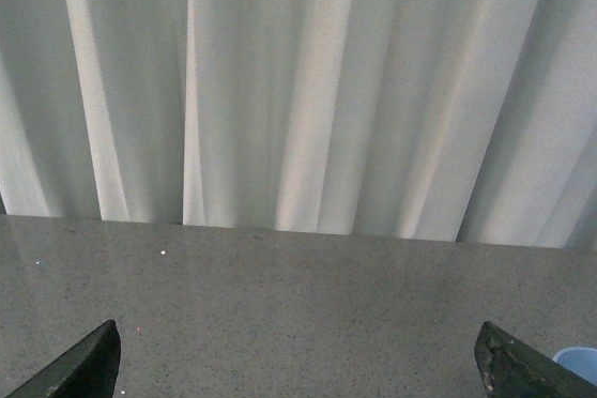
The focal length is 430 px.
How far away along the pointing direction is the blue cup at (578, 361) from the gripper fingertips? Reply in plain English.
Measured along the approach axis, the fingertips are short of the blue cup at (578, 361) by 172 mm.

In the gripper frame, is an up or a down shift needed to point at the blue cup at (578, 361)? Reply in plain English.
For pointing at the blue cup at (578, 361), the required vertical shift in gripper coordinates is down.

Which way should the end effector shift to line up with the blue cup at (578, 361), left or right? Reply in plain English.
With respect to the fingers, the blue cup at (578, 361) is located on the right.

